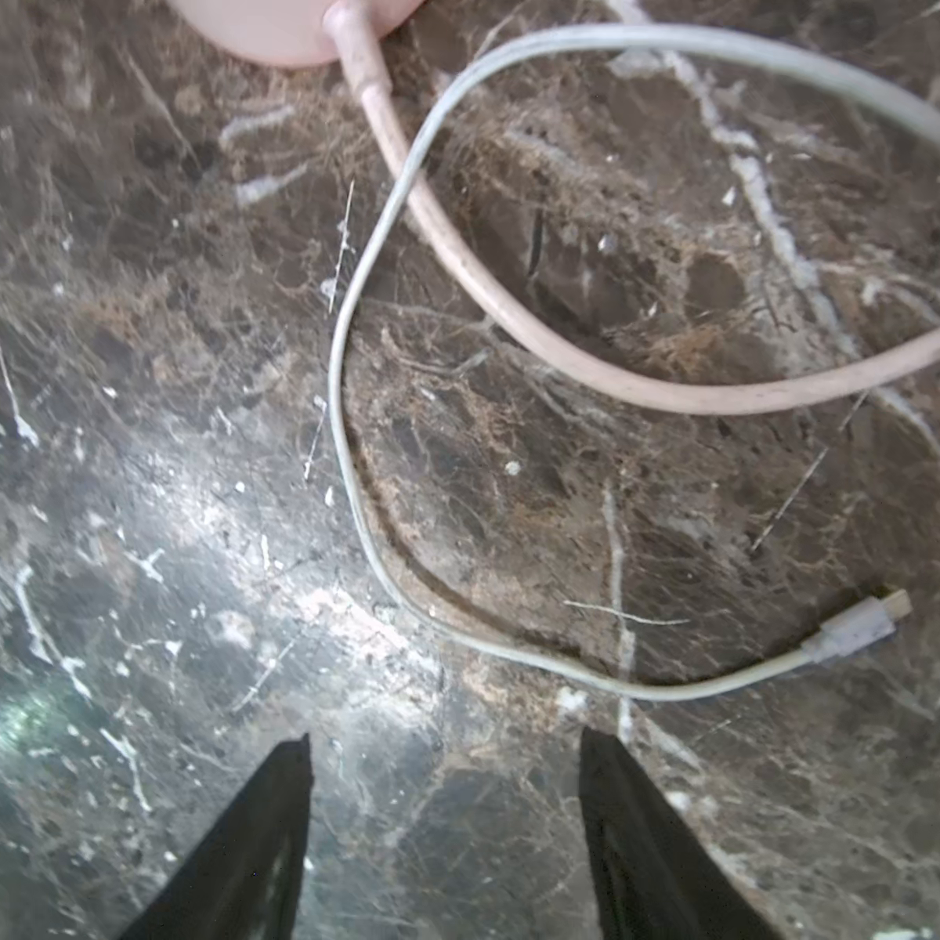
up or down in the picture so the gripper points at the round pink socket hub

Up

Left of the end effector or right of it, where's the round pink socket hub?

Left

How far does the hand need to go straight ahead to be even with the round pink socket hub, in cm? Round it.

11cm

